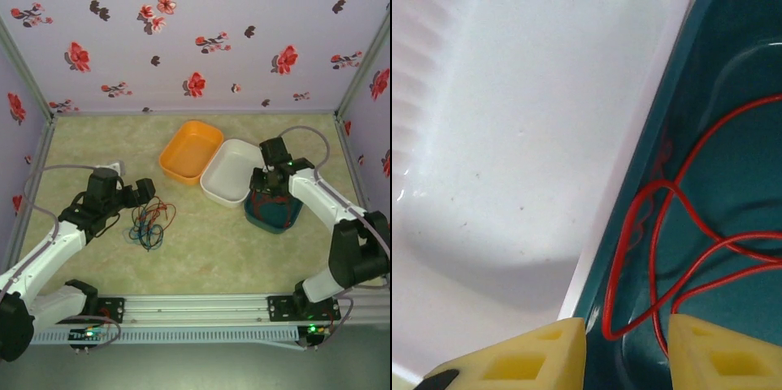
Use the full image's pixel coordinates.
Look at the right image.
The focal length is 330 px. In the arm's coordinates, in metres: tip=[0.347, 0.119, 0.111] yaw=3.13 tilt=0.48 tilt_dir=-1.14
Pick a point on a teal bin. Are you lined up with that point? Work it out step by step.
Teal bin: at (719, 34)
Where the gripper would land: (662, 268)
Offset right in the image ≈ 0.031 m
Offset up in the image ≈ 0.110 m
Image right, in the arm's axes = (cos(yaw), sin(yaw)) = (cos(3.13), sin(3.13)) = (-1.000, 0.012)
Image up, in the arm's axes = (-sin(yaw), cos(yaw)) = (-0.012, -1.000)
Move = offset right × image right + offset up × image up = 0.031 × (-1.000, 0.012) + 0.110 × (-0.012, -1.000) = (-0.032, -0.110) m
Target = tip + move = (0.347, 0.119) + (-0.032, -0.110) = (0.315, 0.009) m
Distance to move = √((-0.032)² + (-0.110)²) = 0.115 m
Lined up (within 0.02 m)? 0.115 ≥ 0.02, so no
